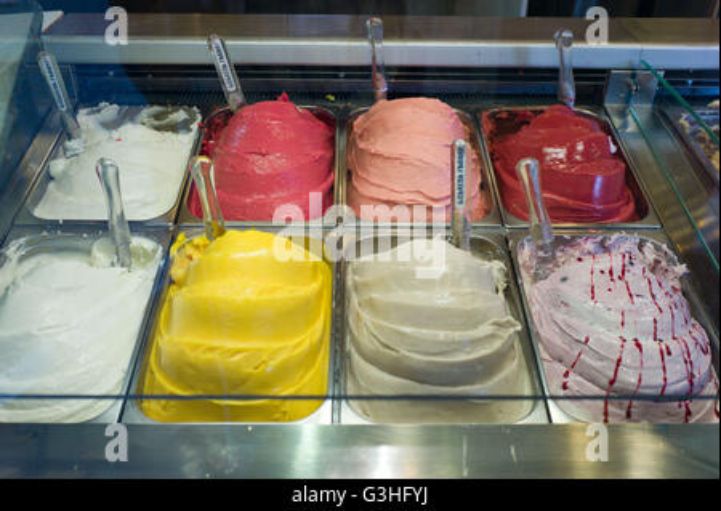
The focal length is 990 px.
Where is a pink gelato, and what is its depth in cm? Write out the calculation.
Position in the image: (269, 160)
Opposite edges: (191, 191), (334, 151)
Size in the image = sqrt((334 - 191)**2 + (191 - 151)**2) = 148 px
Physical size ~ 15.8 cm
Distance = focal length * physical size / size in the image = 990 * 15.8 / 148 = 105.7 cm
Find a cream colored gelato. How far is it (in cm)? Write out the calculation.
Position in the image: (433, 337)
Opposite edges: (361, 258), (511, 422)
Size in the image = sqrt((511 - 361)**2 + (422 - 258)**2) = 222 px
Physical size ~ 18.7 cm
Distance = focal length * physical size / size in the image = 990 * 18.7 / 222 = 83.4 cm
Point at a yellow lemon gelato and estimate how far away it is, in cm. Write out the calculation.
Position in the image: (241, 330)
Opposite edges: (181, 420), (297, 245)
Size in the image = sqrt((297 - 181)**2 + (420 - 245)**2) = 210 px
Physical size ~ 17.5 cm
Distance = focal length * physical size / size in the image = 990 * 17.5 / 210 = 82.5 cm
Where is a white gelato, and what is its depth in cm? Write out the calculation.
Position in the image: (132, 157)
Opposite edges: (32, 212), (197, 127)
Size in the image = sqrt((197 - 32)**2 + (212 - 127)**2) = 186 px
Physical size ~ 19.7 cm
Distance = focal length * physical size / size in the image = 990 * 19.7 / 186 = 104.9 cm
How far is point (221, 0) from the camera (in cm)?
138.3
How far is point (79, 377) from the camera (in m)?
0.84
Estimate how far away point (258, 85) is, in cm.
109.6
